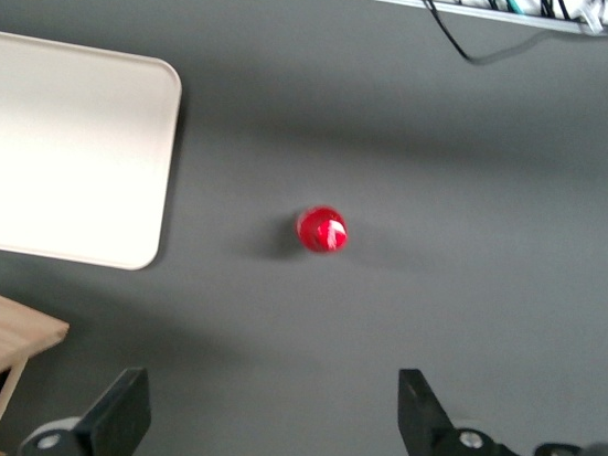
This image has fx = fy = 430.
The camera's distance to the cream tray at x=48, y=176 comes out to 54 cm.
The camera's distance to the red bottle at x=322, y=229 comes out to 40 cm.
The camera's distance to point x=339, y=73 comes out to 57 cm.
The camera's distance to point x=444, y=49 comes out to 58 cm.
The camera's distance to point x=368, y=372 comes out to 59 cm.
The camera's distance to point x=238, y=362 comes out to 57 cm.
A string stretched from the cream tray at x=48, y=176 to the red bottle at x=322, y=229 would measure 38 cm.
